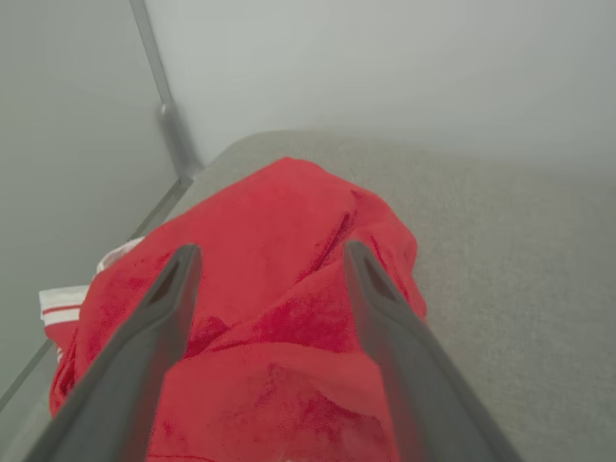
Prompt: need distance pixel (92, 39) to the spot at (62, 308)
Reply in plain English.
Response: roughly 42 cm

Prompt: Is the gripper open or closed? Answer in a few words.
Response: It is open

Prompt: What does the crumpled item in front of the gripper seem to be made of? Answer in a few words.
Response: Soft fabric

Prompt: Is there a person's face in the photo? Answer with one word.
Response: No

